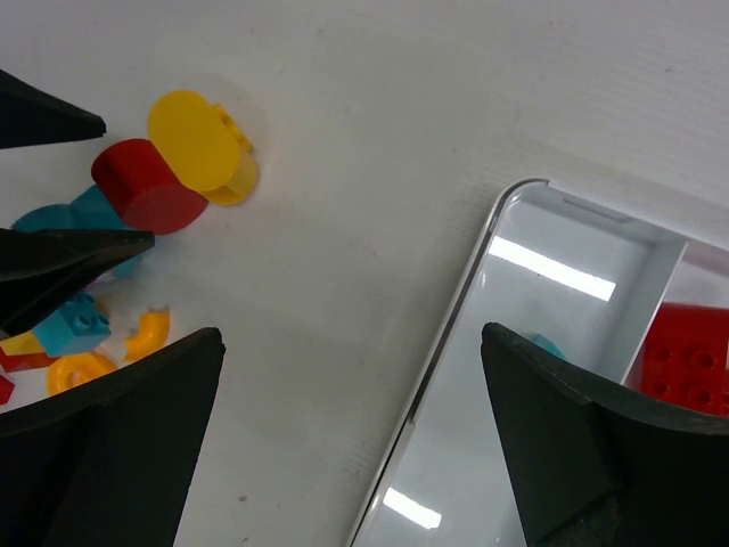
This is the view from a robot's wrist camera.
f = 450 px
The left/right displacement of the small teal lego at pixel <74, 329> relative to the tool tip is 153 millimeters left.
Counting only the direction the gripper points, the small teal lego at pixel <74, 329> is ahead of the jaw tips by 53 millimeters.
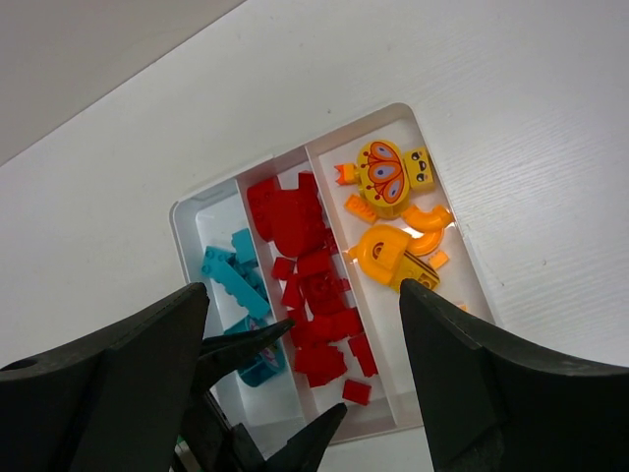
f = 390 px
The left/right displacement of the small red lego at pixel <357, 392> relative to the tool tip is 42 millimeters right.
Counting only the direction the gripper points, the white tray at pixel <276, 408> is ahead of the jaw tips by 39 millimeters.
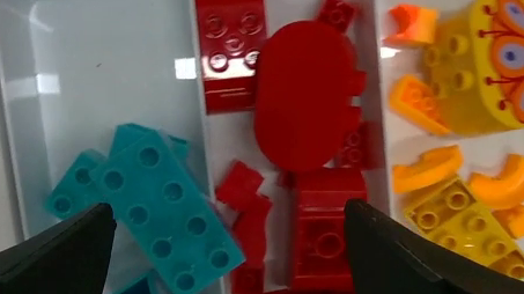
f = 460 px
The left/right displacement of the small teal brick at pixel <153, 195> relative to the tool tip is 31 millimeters left.
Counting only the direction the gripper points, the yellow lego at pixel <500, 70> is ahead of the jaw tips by 71 millimeters.
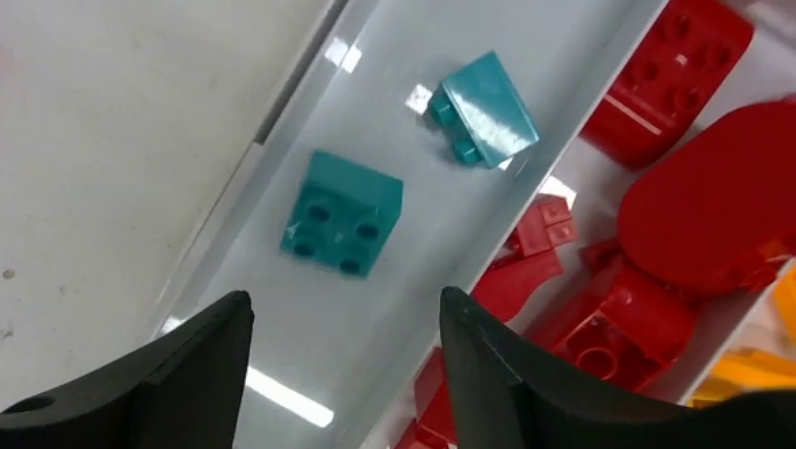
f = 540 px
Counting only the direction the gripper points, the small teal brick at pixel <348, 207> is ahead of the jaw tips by 34 millimeters.
